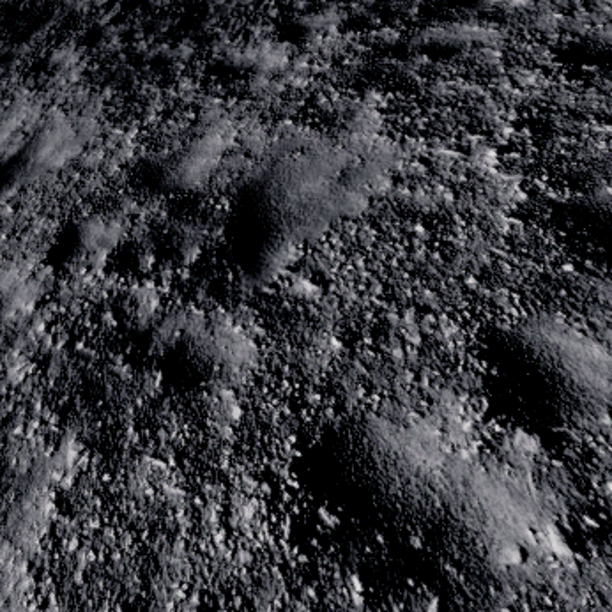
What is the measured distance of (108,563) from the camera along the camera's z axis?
2863mm

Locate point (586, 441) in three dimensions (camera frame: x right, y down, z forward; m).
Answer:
(1.24, 0.60, 2.72)

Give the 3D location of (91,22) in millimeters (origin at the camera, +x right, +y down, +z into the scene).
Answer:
(-3927, -5174, 9805)

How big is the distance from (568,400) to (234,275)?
2322 mm

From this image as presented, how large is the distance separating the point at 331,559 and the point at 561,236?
2.34 meters

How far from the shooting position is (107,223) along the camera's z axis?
525 cm

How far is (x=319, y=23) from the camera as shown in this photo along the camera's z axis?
23.3ft

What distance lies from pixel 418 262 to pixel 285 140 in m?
2.23

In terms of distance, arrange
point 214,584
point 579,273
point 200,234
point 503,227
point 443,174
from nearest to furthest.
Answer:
point 214,584
point 579,273
point 503,227
point 443,174
point 200,234

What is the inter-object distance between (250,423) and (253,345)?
0.59 m

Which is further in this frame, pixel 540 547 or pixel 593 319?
pixel 593 319

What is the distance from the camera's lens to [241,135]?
224 inches

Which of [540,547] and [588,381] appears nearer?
[540,547]

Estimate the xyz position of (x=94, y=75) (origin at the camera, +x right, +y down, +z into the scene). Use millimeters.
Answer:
(-3188, -3471, 8110)

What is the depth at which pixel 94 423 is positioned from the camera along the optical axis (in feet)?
11.6

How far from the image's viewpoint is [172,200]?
520 centimetres

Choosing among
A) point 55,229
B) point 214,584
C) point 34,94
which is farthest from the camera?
point 34,94

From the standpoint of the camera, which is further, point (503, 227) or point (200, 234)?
point (200, 234)

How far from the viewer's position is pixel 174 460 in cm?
320

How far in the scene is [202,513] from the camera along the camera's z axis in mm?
2930

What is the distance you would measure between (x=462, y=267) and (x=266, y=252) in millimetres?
1430

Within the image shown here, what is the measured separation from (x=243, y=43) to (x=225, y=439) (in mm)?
6013

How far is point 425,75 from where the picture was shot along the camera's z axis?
5432 mm
